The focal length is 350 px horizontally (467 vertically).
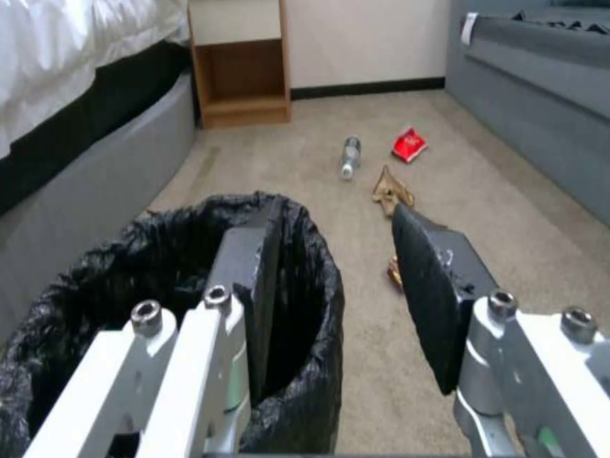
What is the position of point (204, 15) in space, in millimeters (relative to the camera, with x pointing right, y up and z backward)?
(-399, 634, -1371)

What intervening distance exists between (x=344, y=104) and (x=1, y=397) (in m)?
1.627

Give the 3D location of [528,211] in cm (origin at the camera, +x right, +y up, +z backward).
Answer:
(57.7, 3.4, -87.5)

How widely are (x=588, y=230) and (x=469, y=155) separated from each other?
1.392ft

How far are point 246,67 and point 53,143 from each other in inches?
42.88

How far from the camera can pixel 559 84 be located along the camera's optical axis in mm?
904

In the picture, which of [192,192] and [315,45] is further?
[315,45]

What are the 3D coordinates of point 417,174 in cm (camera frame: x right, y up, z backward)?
(35.2, 12.8, -107.5)

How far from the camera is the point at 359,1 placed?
1650 millimetres

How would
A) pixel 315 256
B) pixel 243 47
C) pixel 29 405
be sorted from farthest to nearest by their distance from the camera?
1. pixel 243 47
2. pixel 315 256
3. pixel 29 405

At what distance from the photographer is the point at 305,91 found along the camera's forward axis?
180.5 cm

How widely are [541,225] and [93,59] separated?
1.078m

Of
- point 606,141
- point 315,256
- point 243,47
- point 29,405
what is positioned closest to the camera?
point 29,405

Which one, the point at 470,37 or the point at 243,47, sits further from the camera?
the point at 243,47

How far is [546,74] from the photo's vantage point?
0.953 meters

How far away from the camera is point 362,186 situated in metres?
1.042

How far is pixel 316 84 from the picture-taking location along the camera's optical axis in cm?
179.8

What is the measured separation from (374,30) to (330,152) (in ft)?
2.422

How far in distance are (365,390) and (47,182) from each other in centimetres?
69.8

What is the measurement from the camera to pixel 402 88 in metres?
1.812

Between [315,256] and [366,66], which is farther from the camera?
[366,66]

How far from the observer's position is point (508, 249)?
2.505ft

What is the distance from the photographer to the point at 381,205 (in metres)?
0.947
